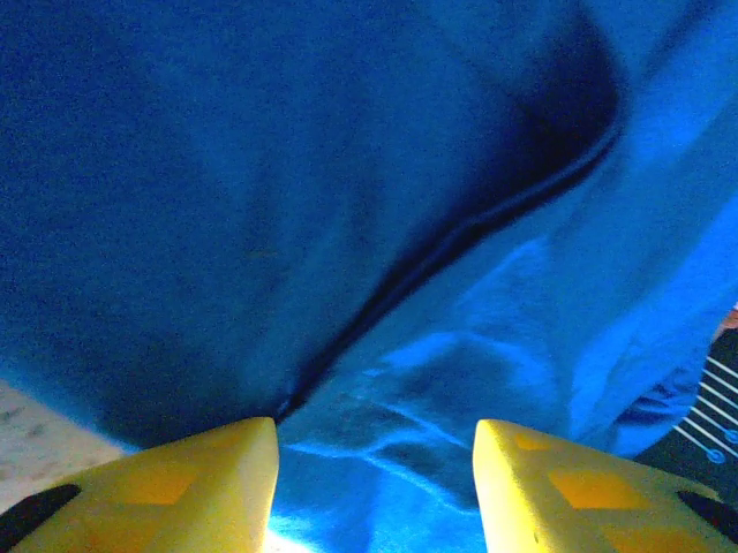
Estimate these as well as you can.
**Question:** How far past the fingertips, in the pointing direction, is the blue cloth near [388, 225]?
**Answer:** ~0.7 in

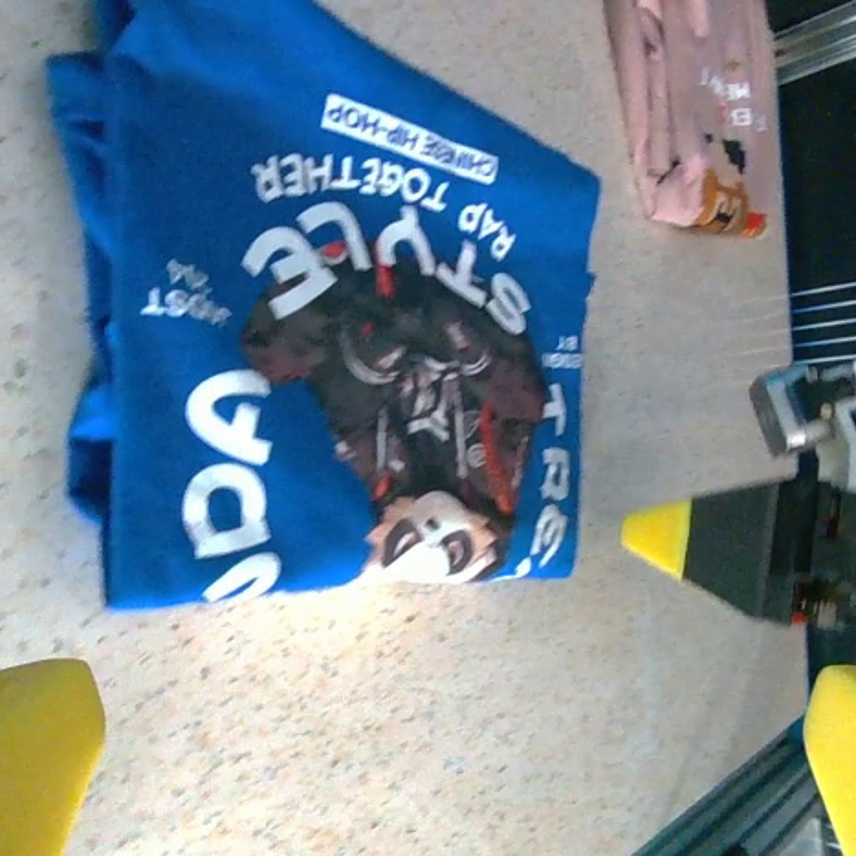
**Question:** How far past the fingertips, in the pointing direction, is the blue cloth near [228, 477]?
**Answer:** ~5.1 in

